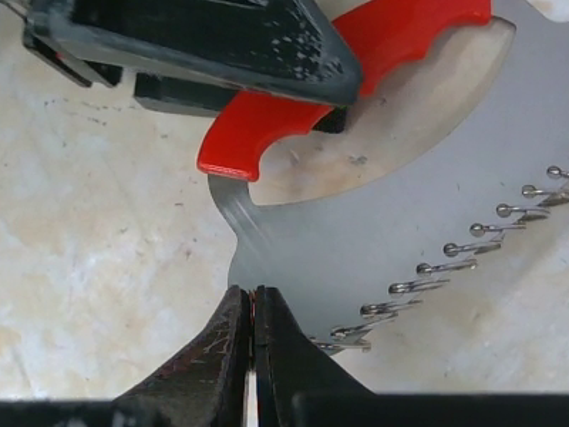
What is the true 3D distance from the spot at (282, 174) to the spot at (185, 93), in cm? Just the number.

4.6

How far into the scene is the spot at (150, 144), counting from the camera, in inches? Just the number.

8.9

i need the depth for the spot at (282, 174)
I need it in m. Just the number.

0.210

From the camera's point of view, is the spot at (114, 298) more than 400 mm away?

Nope.

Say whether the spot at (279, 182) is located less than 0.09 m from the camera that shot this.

Nope.

